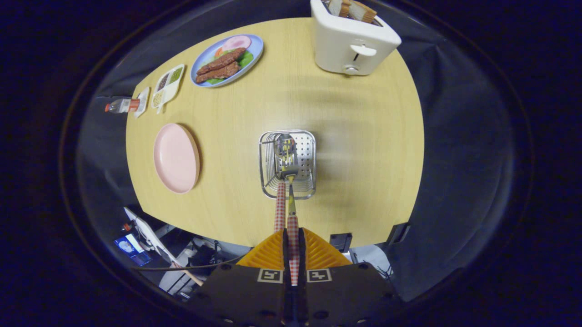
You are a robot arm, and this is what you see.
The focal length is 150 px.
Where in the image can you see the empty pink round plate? (176, 158)
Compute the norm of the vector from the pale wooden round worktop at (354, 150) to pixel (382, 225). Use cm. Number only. 24.9
